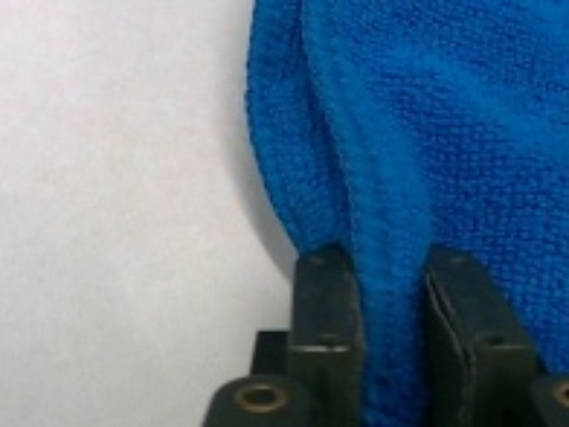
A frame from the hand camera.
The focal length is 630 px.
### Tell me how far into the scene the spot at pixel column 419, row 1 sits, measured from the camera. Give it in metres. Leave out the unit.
0.116

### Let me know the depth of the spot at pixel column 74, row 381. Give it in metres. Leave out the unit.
0.108

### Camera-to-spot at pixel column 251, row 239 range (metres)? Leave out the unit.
0.122

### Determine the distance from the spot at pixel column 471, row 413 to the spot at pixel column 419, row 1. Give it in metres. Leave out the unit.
0.077

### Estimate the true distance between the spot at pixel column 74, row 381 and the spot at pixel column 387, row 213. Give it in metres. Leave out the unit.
0.061

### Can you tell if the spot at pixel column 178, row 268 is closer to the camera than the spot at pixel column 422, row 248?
No

